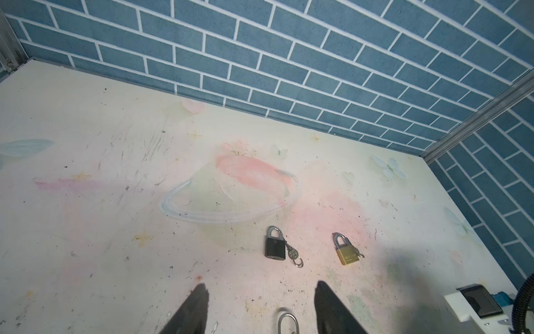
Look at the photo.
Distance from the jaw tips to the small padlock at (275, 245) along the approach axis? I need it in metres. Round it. 0.17 metres
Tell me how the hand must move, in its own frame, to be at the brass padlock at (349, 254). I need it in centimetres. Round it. right 17 centimetres, then down 18 centimetres, then forward 19 centimetres
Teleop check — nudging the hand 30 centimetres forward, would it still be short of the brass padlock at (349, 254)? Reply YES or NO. NO
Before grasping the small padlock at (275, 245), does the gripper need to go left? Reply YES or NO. NO
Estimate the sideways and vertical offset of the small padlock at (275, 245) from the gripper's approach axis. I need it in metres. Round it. right 0.03 metres, then down 0.14 metres
